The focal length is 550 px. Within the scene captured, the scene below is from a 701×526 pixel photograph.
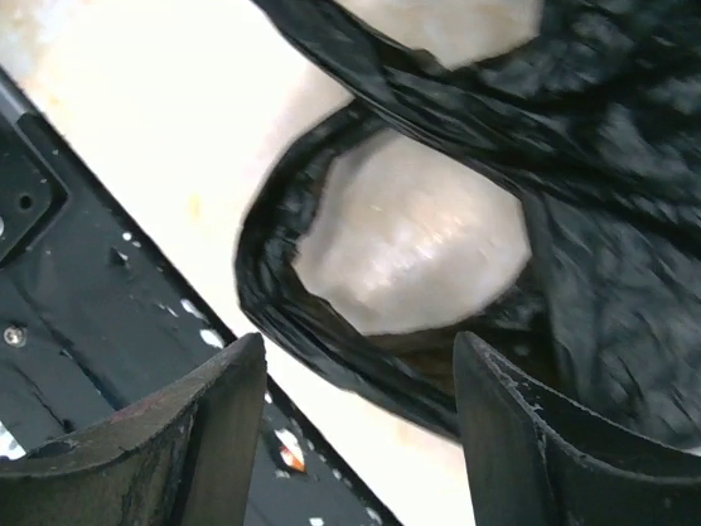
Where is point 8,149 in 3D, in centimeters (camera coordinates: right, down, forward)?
(-16.3, -5.4, 26.6)

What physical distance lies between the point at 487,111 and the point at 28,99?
0.23 metres

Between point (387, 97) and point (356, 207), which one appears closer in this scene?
point (387, 97)

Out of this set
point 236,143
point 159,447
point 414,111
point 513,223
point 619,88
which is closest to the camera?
point 159,447

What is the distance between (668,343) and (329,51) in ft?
0.48

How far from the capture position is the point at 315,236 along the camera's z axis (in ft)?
0.80

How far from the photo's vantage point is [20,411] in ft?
0.88

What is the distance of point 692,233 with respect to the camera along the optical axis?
163 mm

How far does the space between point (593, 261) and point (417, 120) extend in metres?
0.07

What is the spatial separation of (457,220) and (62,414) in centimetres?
20.7

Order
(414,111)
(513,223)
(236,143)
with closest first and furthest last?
(414,111) < (513,223) < (236,143)

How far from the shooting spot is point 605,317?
6.76 inches

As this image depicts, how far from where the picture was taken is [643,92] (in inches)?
6.36

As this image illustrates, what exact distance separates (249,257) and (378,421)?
9.2cm

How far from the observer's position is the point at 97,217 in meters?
0.27

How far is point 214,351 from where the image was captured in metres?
0.25

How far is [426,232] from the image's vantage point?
233 mm

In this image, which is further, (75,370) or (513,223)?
(75,370)

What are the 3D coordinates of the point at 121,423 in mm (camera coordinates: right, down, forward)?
(-36, 25, 87)

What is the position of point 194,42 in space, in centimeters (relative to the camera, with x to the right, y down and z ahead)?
(-7.2, -10.2, 25.5)

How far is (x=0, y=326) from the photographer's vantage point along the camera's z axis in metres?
0.27

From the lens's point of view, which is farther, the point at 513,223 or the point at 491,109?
the point at 513,223

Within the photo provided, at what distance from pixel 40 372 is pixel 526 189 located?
238mm
